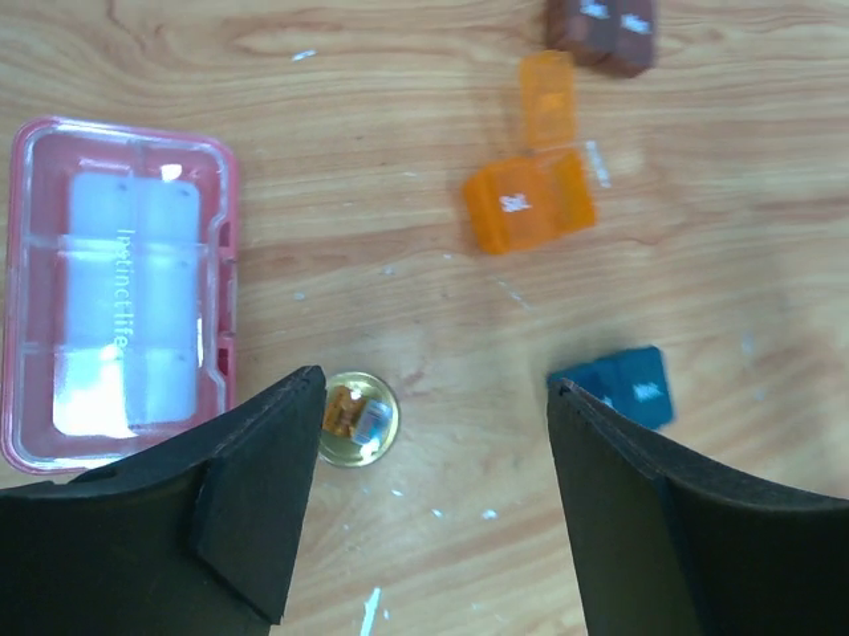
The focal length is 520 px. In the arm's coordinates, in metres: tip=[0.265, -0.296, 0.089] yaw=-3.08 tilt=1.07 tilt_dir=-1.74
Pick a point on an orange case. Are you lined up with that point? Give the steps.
Orange case: at (525, 199)
Where the gripper would land if it went straight down: (366, 389)
Error right in the image: about 0.062 m
Error up in the image: about 0.084 m
Image right, in the arm's axes = (cos(yaw), sin(yaw)) = (cos(-3.08), sin(-3.08)) = (-0.998, -0.062)
Image up, in the arm's axes = (-sin(yaw), cos(yaw)) = (0.062, -0.998)
Move = error right * image right + error up * image up = 0.062 * (-0.998, -0.062) + 0.084 * (0.062, -0.998) = (-0.057, -0.088) m
Target = tip + move = (0.265, -0.296) + (-0.057, -0.088) = (0.208, -0.384) m
Length of the move = sqrt((-0.057)^2 + (-0.088)^2) = 0.105 m
Lined up (within 0.02 m)? 0.105 >= 0.02, so no
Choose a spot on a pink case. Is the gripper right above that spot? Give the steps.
Pink case: at (120, 345)
Where the gripper would land if it went straight down: (366, 389)
Error right in the image: about -0.089 m
Error up in the image: about 0.013 m
Image right, in the arm's axes = (cos(yaw), sin(yaw)) = (cos(-3.08), sin(-3.08)) = (-0.998, -0.062)
Image up, in the arm's axes = (-sin(yaw), cos(yaw)) = (0.062, -0.998)
Move = error right * image right + error up * image up = -0.089 * (-0.998, -0.062) + 0.013 * (0.062, -0.998) = (0.090, -0.007) m
Target = tip + move = (0.265, -0.296) + (0.090, -0.007) = (0.355, -0.303) m
Length of the move = sqrt(0.090^2 + (-0.007)^2) = 0.090 m
Lined up (within 0.02 m)? 0.090 >= 0.02, so no
